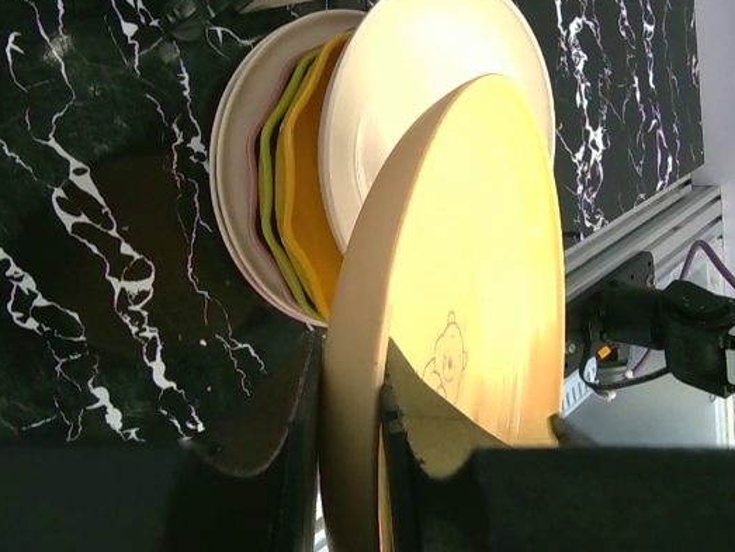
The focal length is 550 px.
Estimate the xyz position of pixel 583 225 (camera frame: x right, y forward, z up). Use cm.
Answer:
(22.6, 57.2, 5.3)

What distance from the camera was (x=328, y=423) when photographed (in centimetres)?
11.3

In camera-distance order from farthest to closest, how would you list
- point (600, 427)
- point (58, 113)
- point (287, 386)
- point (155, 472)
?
point (600, 427)
point (58, 113)
point (287, 386)
point (155, 472)

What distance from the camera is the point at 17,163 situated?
26.8cm

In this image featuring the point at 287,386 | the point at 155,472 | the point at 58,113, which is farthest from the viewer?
the point at 58,113

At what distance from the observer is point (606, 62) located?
0.563 metres

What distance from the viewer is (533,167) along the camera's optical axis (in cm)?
22.6

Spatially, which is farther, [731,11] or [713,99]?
[713,99]

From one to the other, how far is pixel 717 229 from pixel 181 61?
75.9cm

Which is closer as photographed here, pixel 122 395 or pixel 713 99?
pixel 122 395

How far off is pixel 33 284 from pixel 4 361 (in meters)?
0.041

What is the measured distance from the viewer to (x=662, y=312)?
0.524 m

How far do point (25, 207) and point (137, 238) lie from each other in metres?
0.057

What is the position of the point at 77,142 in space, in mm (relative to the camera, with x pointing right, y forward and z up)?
(-152, 283, 70)

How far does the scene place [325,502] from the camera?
0.375ft

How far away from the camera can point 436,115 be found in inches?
5.50

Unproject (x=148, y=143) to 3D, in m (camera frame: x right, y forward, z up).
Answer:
(-0.124, 0.304, 0.074)

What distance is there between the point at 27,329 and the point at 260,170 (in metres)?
0.146

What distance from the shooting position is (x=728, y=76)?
68.1cm

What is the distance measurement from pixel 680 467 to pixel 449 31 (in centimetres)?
31.1

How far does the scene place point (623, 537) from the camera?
0.102ft

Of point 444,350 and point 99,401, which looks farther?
point 99,401

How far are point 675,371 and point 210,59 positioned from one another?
487 millimetres
